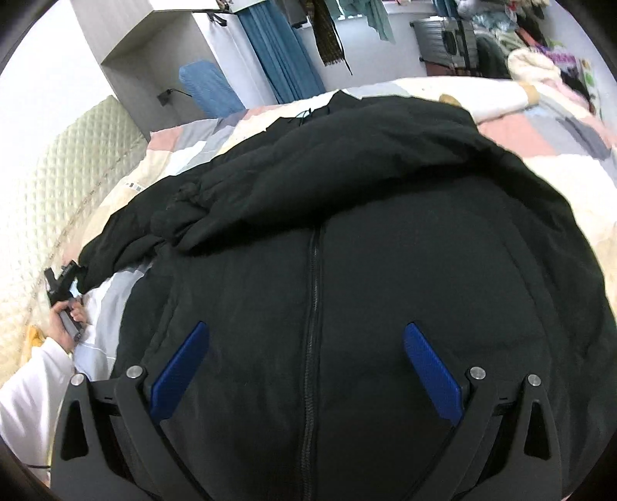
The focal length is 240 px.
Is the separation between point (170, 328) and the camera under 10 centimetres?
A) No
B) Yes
A
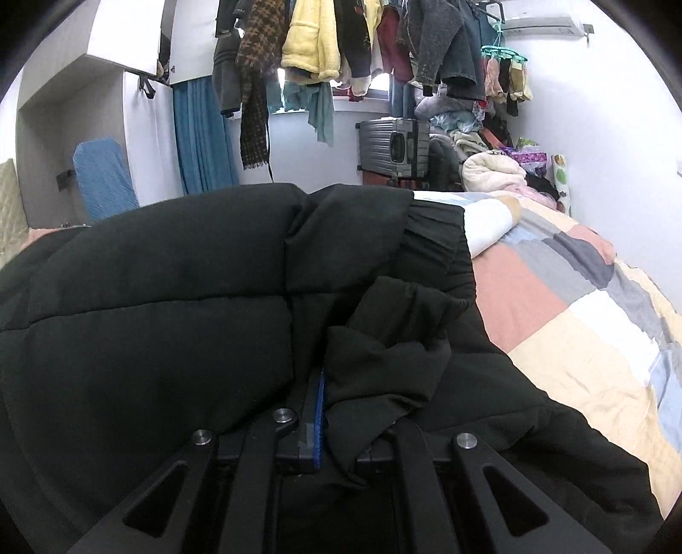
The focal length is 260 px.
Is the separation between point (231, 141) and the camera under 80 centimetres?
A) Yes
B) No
B
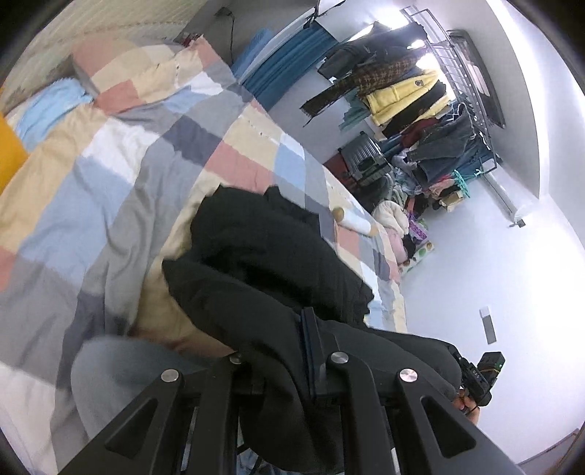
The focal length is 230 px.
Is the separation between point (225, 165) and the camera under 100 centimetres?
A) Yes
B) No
A
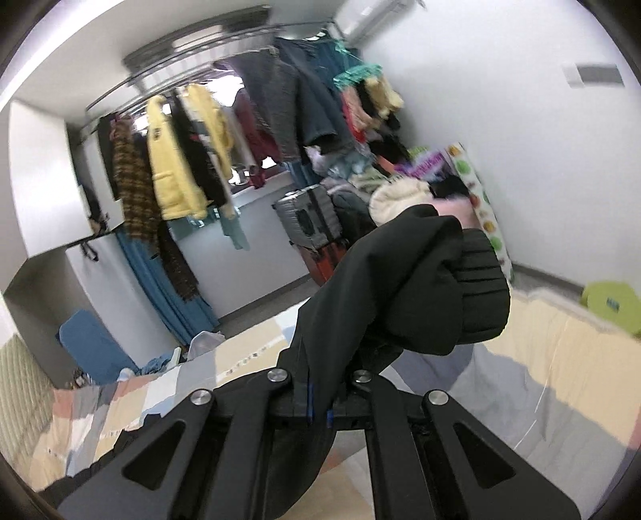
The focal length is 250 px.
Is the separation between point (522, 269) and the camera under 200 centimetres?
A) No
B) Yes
B
